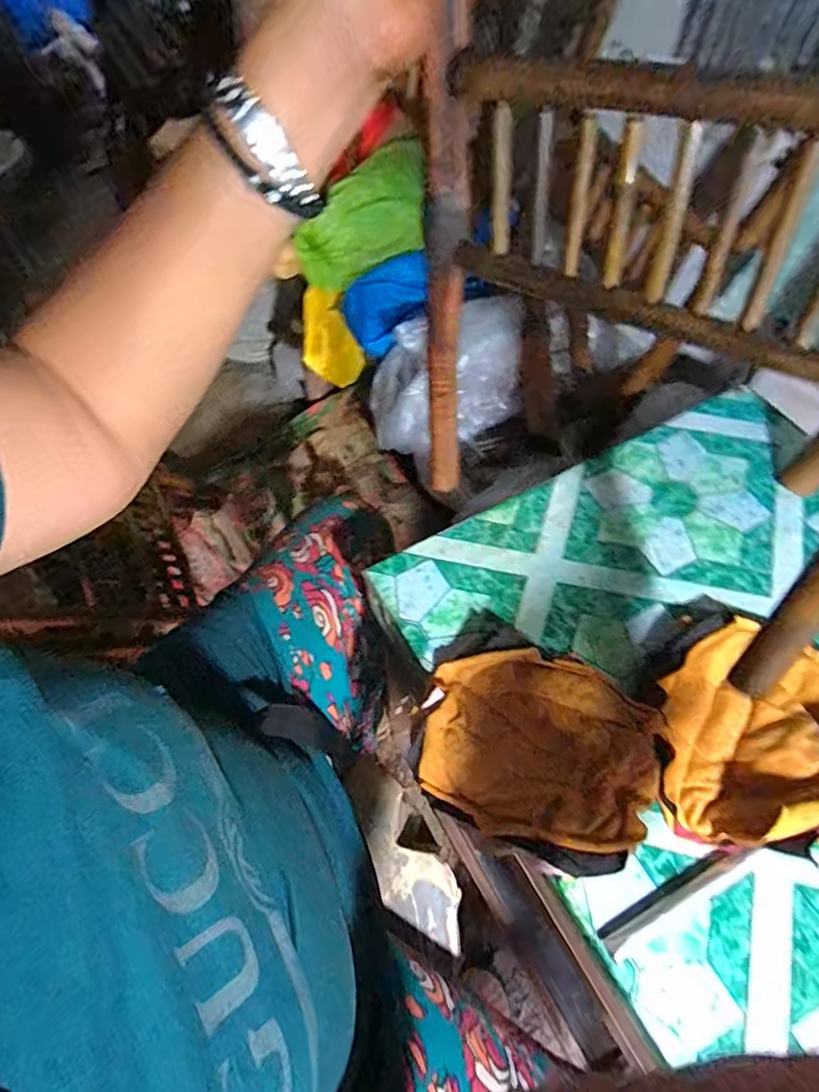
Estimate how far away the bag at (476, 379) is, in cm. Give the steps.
Edges: (465, 302), (464, 445)
Real size ≈ 17.6 cm
Size in the image = sqrt((465 - 464)^2 + (445 - 302)^2) = 143 px
Focal length ≈ 580 px
Depth = focal length * real size / size in the image = 580 * 17.6 / 143 = 71.4 cm
